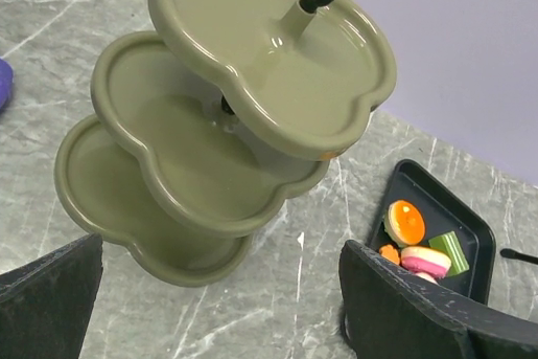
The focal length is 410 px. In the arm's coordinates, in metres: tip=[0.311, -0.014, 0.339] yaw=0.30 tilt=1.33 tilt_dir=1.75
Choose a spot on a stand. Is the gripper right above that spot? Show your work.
Stand: pixel (185, 142)
Where the gripper would land: (92, 328)
Error right in the image ≈ 0.038 m
Error up in the image ≈ 0.149 m
Image right, in the arm's axes = (cos(yaw), sin(yaw)) = (cos(0.30), sin(0.30)) = (0.955, 0.296)
Image up, in the arm's axes = (-sin(yaw), cos(yaw)) = (-0.296, 0.955)
Move = error right × image right + error up × image up = 0.038 × (0.955, 0.296) + 0.149 × (-0.296, 0.955) = (-0.008, 0.154) m
New position = tip + move = (0.311, -0.014) + (-0.008, 0.154) = (0.303, 0.140) m
Distance to move = √((-0.008)² + 0.154²) = 0.154 m
Lined up (within 0.02 m)? 0.154 ≥ 0.02, so no
